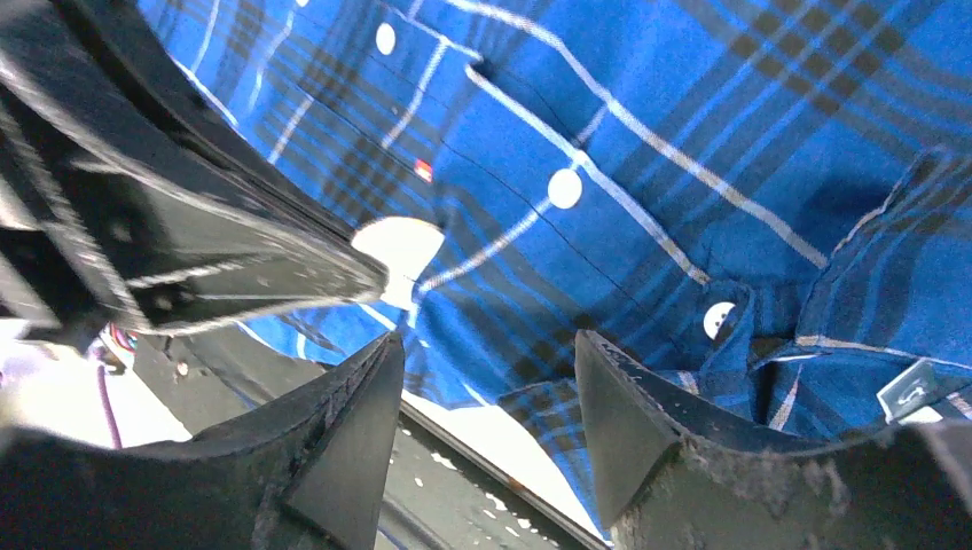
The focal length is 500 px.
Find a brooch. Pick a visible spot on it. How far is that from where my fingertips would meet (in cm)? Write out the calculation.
Where the fingertips would meet: at (487, 341), depth: about 14.9 cm
Brooch: at (396, 246), depth: about 17.3 cm
Forward = object depth - fingertip depth = 17.3 - 14.9 = 2.4 cm
Right of the fingertips: about -3.2 cm
Down from the fingertips: about -3.0 cm
Distance = sqrt(forward^2 + right^2 + down^2) = sqrt(2.4^2 + (-3.2)^2 + (-3.0)^2) = 5.0 cm
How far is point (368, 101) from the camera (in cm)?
24.5
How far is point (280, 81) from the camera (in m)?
0.280
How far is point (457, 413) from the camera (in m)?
0.253
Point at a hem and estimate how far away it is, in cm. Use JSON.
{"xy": [854, 345], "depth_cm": 12.9}
